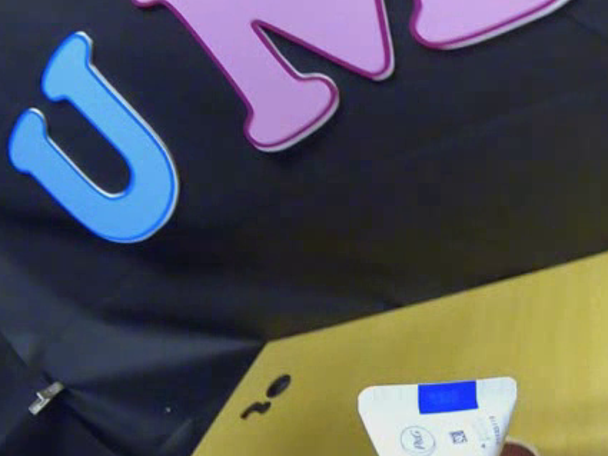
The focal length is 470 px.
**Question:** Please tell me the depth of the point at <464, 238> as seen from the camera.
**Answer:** 54.8cm

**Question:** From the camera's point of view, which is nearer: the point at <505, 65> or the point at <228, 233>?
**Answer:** the point at <505, 65>

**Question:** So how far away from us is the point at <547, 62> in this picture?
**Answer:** 35.7cm

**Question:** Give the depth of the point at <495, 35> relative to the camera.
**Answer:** 35.9cm

